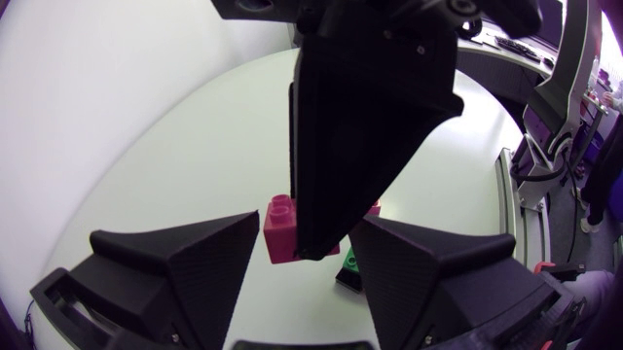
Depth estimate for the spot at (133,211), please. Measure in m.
0.344 m.

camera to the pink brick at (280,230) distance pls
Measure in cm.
9.0 cm.

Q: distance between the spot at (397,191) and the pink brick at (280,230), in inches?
9.7 in.

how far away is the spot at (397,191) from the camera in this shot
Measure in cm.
28.9 cm.

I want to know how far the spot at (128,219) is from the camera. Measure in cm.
33.1 cm.

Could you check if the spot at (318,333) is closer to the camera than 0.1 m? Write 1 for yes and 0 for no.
0

